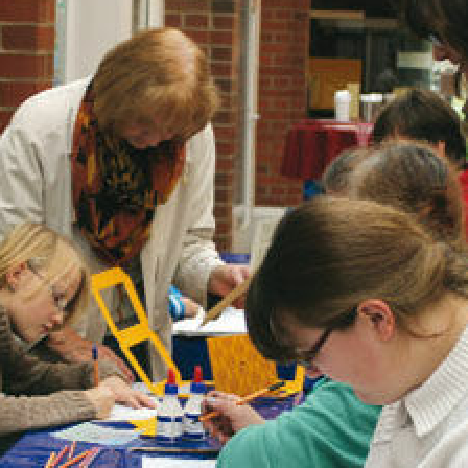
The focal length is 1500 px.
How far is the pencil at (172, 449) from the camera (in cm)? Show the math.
Edges: (127, 448), (218, 452)
Physical size across the line of sight ≈ 20.5 cm
Size in pixels = √((218 − 127)² + (452 − 448)²) = 91 px
Distance from the camera = focal length × physical size / size in pixels = 1500 × 20.5 / 91 = 337.9 cm
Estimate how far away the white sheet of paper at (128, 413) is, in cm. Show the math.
Edges: (108, 413), (156, 414)
Physical size across the line of sight ≈ 12.1 cm
Size in pixels = √((156 − 108)² + (414 − 413)²) = 48 px
Distance from the camera = focal length × physical size / size in pixels = 1500 × 12.1 / 48 = 378.1 cm
